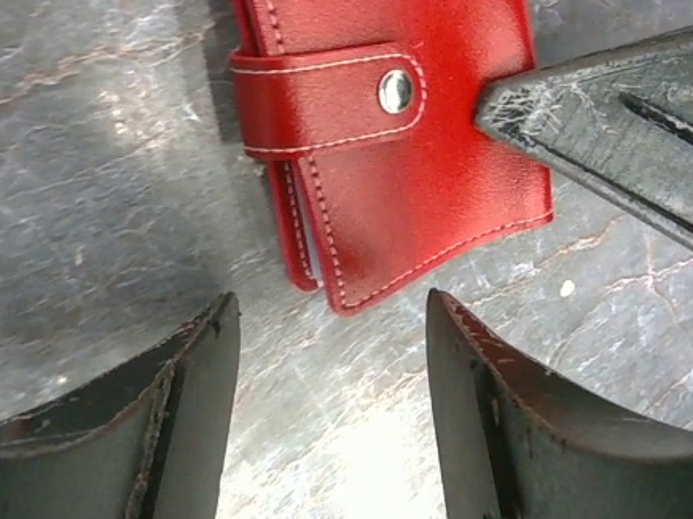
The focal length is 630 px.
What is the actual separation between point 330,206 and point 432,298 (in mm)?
34

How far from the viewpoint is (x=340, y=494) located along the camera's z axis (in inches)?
7.67

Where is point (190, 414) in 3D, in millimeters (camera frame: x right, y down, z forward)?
(-25, 24, 99)

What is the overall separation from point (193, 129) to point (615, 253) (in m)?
0.178

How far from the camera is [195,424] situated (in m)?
0.101

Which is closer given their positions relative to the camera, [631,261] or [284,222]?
[284,222]

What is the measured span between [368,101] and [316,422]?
3.69 inches

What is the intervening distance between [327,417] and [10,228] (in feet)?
0.330

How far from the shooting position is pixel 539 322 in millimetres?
227

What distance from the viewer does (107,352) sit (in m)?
0.139

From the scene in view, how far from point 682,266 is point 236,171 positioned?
222 millimetres

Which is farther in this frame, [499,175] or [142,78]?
[499,175]

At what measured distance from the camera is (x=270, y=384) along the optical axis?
0.167 metres

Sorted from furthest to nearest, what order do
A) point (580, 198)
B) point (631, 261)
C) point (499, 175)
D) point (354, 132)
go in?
point (631, 261) > point (580, 198) > point (499, 175) > point (354, 132)

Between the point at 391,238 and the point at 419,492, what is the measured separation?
0.349 feet

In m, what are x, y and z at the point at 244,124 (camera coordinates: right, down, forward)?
(-0.022, -0.029, 0.133)

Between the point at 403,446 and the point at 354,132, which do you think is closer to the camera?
the point at 354,132

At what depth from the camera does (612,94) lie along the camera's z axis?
0.509 feet

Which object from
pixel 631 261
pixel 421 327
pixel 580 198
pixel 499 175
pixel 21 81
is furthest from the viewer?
pixel 631 261

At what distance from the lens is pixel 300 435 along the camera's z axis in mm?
179

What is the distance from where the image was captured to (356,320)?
6.99 inches

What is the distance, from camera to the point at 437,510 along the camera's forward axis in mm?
225

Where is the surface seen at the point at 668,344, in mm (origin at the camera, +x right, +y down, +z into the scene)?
(149, 39, 290)
